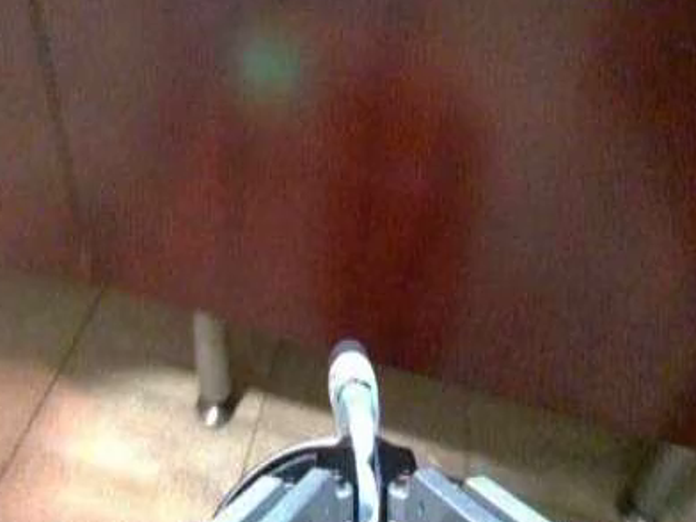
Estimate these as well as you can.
Camera-to-point at 574,316 range?
[A] 114 cm
[B] 29 cm
[C] 58 cm
C
Let me know the depth of the point at 206,384.
[A] 173 cm
[B] 79 cm
B
Now determine: the point at 79,347 or the point at 528,215, which is farther from the camera?
[A] the point at 528,215
[B] the point at 79,347
B
Which lies at the greater depth: the point at 166,510 or the point at 155,6?
[A] the point at 155,6
[B] the point at 166,510
B
Let me know the depth of the point at 73,519.
[A] 120 cm
[B] 71 cm
B
